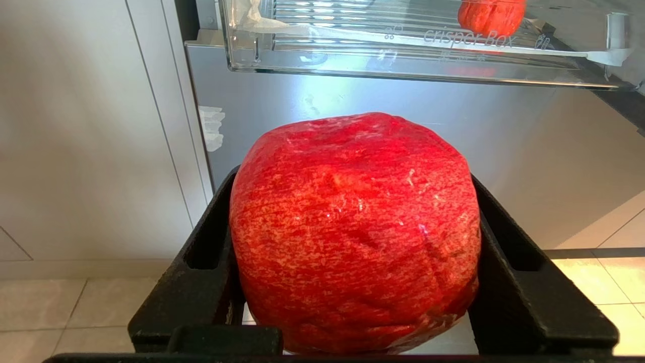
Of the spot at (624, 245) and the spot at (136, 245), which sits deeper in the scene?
The spot at (624, 245).
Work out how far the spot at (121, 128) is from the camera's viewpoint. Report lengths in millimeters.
627 mm.
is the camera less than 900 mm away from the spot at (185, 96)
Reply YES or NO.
YES.
